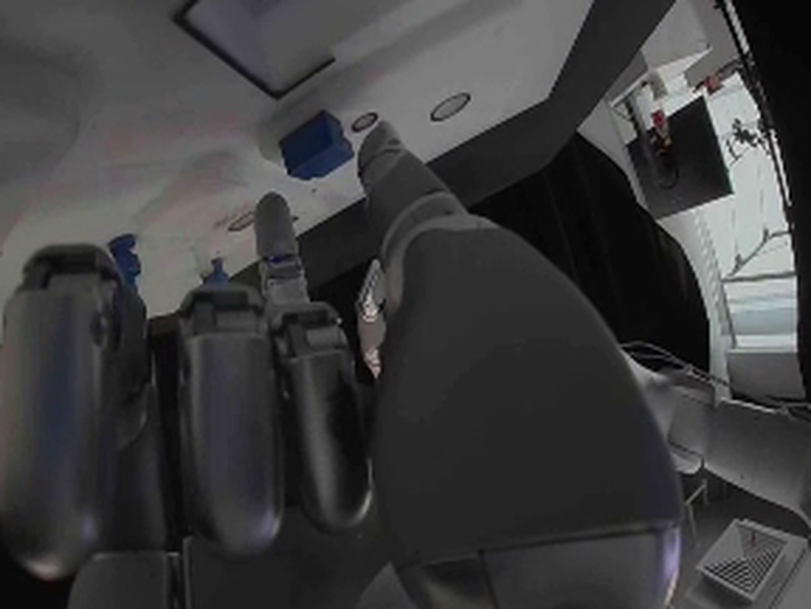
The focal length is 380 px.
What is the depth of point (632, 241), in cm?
126.4
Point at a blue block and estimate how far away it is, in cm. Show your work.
Position in the image: (316, 148)
Endpoints: (285, 169), (342, 131)
Apparent size = sqrt((342 - 285)^2 + (169 - 131)^2) = 69 px
Real size ≈ 2.5 cm
Depth = focal length * real size / apparent size = 380 * 2.5 / 69 = 13.8 cm
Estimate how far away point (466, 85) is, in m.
0.17
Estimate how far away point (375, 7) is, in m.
0.08
